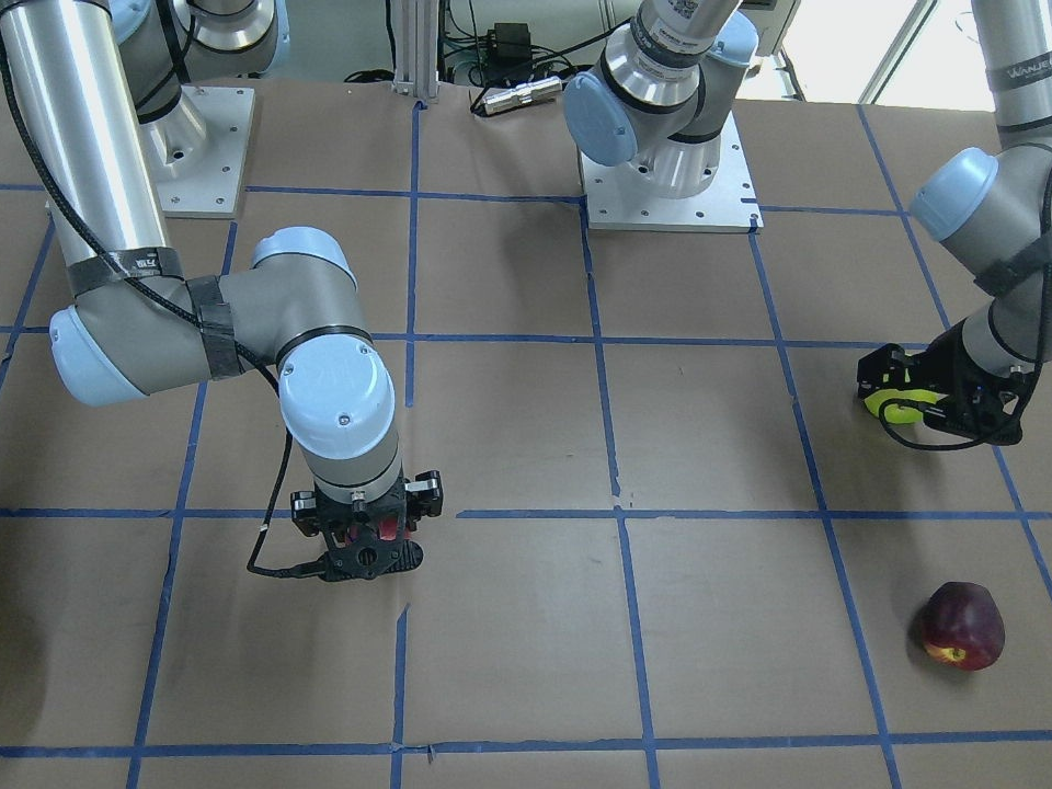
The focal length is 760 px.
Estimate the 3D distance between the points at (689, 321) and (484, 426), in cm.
31.7
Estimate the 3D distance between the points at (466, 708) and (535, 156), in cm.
78.2
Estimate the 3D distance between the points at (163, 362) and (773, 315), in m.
0.783
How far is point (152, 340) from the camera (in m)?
0.548
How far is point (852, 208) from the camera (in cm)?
111.3
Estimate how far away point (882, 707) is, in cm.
77.2
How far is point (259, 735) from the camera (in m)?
0.735
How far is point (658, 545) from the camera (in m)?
0.849
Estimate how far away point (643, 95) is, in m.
0.854
